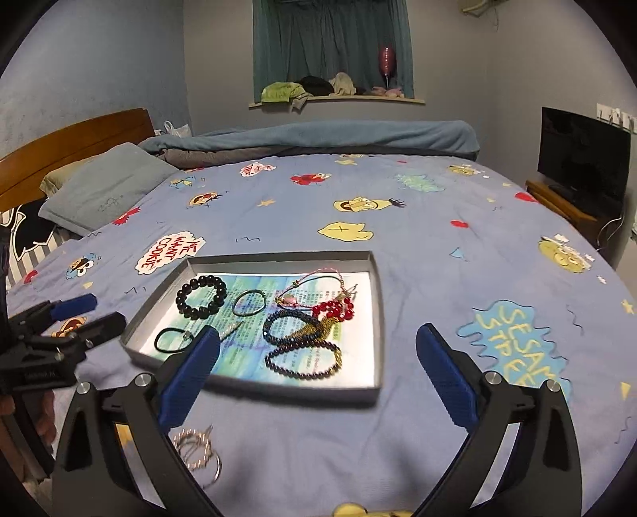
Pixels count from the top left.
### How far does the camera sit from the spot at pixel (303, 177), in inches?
30.7 inches

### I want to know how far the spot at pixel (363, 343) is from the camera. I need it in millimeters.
236 millimeters

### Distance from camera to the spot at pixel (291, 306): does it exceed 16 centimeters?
Yes

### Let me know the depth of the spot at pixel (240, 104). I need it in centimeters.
192.4 centimeters

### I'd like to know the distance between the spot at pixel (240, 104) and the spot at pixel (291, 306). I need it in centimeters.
235.6 centimeters

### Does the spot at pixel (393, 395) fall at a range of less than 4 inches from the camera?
No

